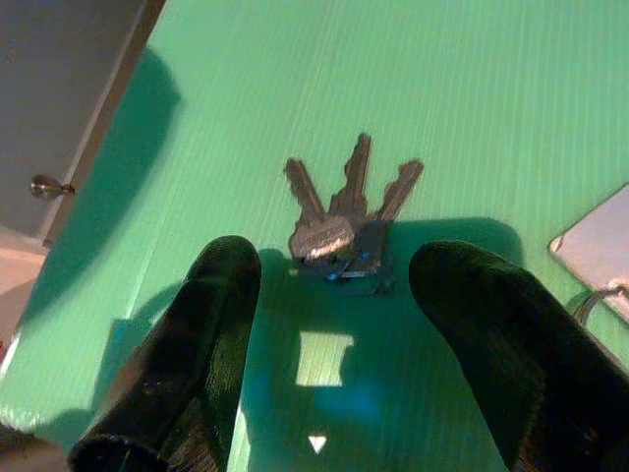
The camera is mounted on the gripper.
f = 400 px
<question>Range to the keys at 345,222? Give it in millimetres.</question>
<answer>Close to 117 mm.</answer>
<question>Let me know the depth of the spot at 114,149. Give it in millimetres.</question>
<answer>That's 147 mm.</answer>
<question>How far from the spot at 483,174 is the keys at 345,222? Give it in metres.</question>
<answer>That's roughly 0.043 m.</answer>
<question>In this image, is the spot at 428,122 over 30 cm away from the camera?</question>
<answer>No</answer>
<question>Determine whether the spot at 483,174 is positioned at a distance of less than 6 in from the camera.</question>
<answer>Yes</answer>
